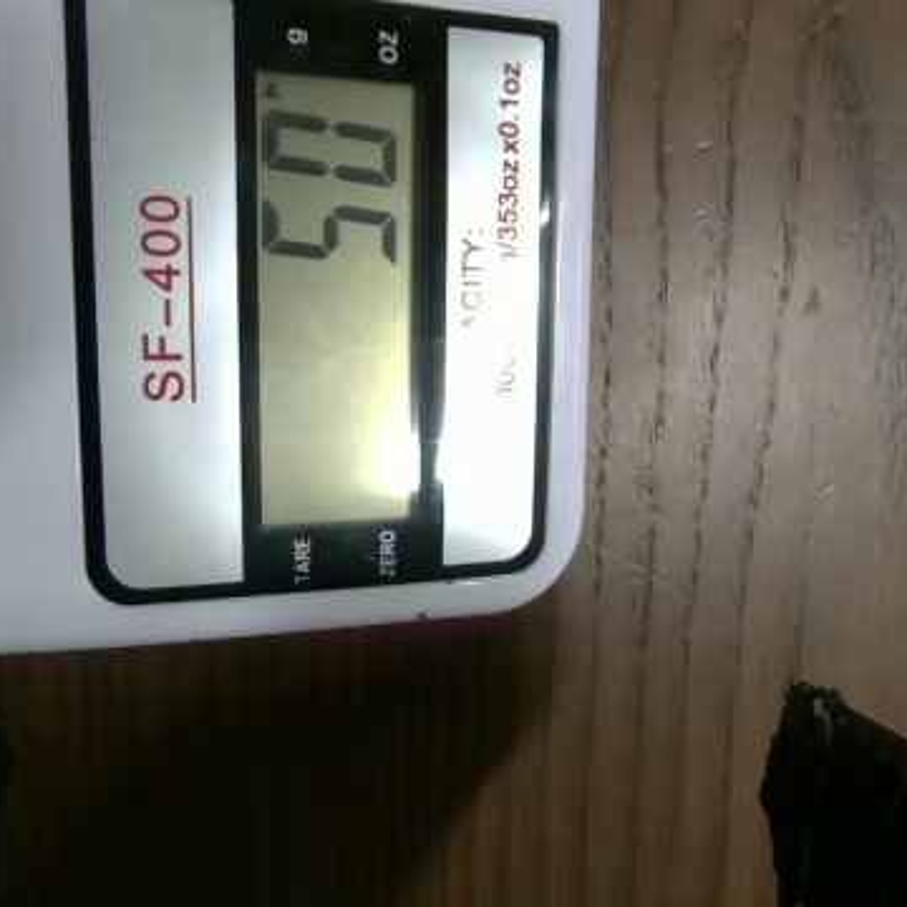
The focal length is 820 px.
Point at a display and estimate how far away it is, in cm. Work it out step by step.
Pixel: (331, 122)
Edge pixels: (334, 78), (340, 519)
Size in pixels = √((340 − 334)² + (519 − 78)²) = 441 px
Real size ≈ 5.1 cm
Distance from the camera = focal length × real size / size in pixels = 820 × 5.1 / 441 = 9.5 cm
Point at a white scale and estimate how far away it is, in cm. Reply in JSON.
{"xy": [157, 401], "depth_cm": 9.1}
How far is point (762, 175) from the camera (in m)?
0.12
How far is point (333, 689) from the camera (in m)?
0.12
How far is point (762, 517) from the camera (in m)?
0.13
